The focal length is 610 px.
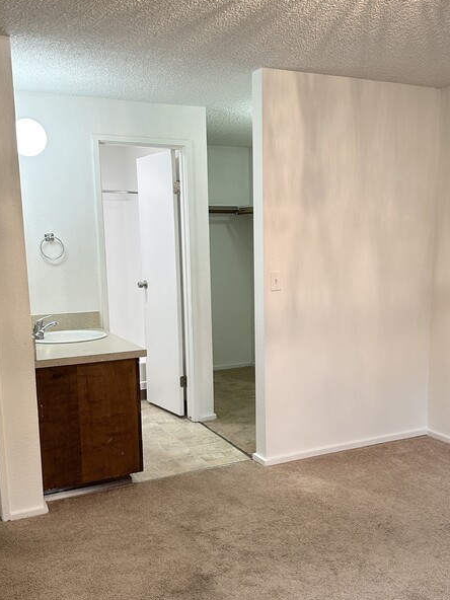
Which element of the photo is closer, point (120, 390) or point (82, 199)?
point (120, 390)

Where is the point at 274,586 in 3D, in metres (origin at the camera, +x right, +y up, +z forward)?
(0.20, -1.14, 2.36)

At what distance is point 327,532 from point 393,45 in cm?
238

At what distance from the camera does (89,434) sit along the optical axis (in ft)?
10.8

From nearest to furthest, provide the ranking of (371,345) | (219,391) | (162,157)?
1. (371,345)
2. (162,157)
3. (219,391)

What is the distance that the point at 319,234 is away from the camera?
12.1 feet

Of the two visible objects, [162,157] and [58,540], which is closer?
[58,540]

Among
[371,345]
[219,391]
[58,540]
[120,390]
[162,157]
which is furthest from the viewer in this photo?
[219,391]

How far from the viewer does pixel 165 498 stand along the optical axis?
3243mm

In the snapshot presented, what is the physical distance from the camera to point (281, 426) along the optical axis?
368cm

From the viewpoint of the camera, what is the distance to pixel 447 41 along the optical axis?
9.84 feet

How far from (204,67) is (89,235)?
1.36 m

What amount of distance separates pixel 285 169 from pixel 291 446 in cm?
166

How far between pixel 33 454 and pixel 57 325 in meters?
1.14

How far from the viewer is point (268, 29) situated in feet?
9.17

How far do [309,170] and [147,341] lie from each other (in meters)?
2.18

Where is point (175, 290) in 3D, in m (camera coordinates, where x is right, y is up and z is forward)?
(-0.37, 0.07, 4.64)

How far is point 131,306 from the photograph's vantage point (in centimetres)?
588

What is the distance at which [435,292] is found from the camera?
4100mm

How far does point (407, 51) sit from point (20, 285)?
7.41ft

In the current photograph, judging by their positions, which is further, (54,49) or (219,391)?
(219,391)

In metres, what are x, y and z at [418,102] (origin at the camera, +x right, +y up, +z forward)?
(1.23, 1.25, 3.92)

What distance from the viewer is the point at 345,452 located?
3.87 metres
